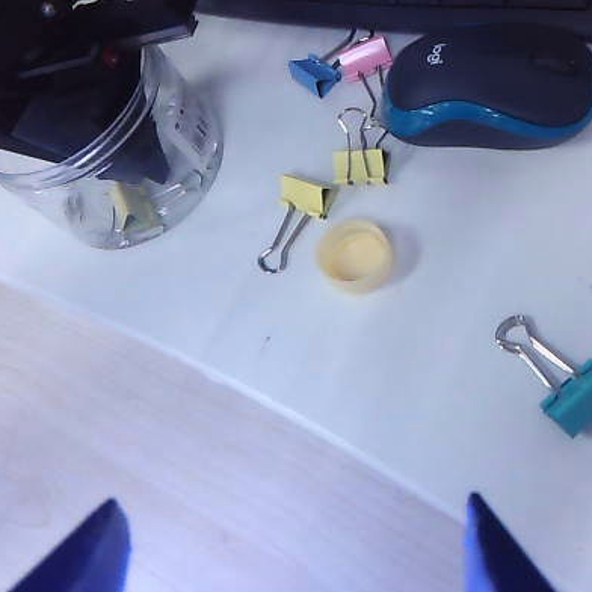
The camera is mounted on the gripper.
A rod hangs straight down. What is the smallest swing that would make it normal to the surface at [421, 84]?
approximately 26°
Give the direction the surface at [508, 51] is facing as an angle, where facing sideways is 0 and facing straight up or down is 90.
approximately 74°
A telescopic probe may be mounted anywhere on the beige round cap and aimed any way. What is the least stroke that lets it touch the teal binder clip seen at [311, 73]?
approximately 3.4 inches
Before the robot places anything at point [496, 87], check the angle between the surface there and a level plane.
approximately 23°
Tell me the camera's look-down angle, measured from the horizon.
approximately 56°
